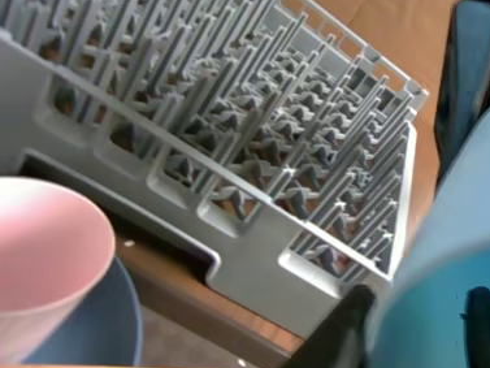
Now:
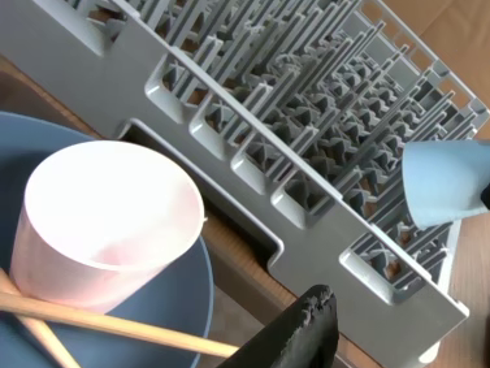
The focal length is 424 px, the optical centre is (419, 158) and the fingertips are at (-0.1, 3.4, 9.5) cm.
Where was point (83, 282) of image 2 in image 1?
out of view
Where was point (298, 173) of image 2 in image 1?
[224, 182]
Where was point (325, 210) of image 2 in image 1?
[258, 215]
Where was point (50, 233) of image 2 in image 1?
out of view
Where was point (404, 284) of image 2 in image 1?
[353, 275]
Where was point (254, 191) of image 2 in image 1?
[177, 207]
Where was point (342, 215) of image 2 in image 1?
[275, 217]
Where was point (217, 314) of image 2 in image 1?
[152, 339]
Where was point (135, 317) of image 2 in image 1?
[56, 360]
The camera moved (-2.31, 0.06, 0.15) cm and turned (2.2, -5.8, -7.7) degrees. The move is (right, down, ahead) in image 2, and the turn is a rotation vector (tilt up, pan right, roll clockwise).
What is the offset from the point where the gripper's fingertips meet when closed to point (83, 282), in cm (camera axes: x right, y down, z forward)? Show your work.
In image 1: out of view, so can't triangulate
Estimated depth ≈ 19.3 cm
Right of the camera ≈ -15.5 cm
Down from the camera ≈ 5.7 cm
Offset = (right, down, depth) - fingertips = (-15.5, 5.7, 19.3) - (-0.1, 3.4, 9.5) = (-15.4, 2.3, 9.8) cm
Between the fingers? no
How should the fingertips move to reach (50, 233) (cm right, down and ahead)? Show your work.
In image 1: out of view, so can't triangulate
Estimated depth ≈ 18.1 cm
Right of the camera ≈ -16.0 cm
Down from the camera ≈ 3.2 cm
Offset = (right, down, depth) - fingertips = (-16.0, 3.2, 18.1) - (-0.1, 3.4, 9.5) = (-15.9, -0.2, 8.6) cm
Between the fingers? no
